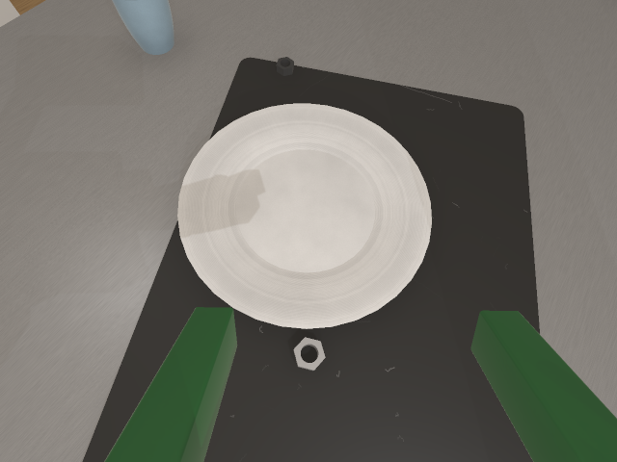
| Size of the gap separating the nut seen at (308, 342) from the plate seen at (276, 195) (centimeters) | 0.7 cm |
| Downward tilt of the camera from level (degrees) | 66 deg |
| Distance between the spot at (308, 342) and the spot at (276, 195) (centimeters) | 12.1 cm |
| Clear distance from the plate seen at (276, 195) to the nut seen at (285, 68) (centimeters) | 5.1 cm |
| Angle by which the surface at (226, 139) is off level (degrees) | 12 deg |
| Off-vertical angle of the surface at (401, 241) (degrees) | 78 deg |
